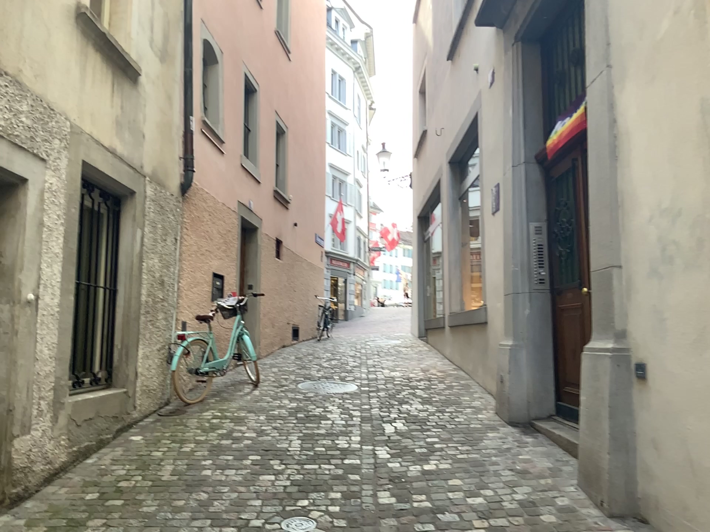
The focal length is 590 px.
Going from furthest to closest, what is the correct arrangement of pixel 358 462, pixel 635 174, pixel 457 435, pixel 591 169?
pixel 457 435 > pixel 358 462 > pixel 591 169 > pixel 635 174

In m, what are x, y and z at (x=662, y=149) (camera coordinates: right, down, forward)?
(1.52, -0.57, 2.86)

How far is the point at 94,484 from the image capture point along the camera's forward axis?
12.0 ft

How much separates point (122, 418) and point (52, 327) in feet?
4.67

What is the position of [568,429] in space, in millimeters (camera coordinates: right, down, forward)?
(1680, 1251, 4527)

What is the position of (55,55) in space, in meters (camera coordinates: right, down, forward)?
(-1.87, -1.35, 3.77)

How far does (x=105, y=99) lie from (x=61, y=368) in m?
2.05

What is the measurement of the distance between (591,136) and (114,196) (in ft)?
11.9

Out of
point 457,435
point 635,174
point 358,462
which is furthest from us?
point 457,435

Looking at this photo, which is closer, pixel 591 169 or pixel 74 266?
pixel 591 169

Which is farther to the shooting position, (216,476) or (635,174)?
(216,476)

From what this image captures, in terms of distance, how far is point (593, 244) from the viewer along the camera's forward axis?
352 centimetres

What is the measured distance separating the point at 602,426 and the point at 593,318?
2.13ft

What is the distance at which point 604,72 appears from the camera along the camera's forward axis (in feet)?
11.6

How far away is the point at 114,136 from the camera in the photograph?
469 centimetres

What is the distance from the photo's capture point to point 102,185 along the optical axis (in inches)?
182

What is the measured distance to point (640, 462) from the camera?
3.12 metres

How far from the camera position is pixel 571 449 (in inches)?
166

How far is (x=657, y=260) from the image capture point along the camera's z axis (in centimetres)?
292

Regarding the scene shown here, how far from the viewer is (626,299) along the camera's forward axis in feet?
10.7

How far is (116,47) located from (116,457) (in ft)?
10.3

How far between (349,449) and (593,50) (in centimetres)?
321

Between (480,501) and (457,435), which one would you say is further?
(457,435)
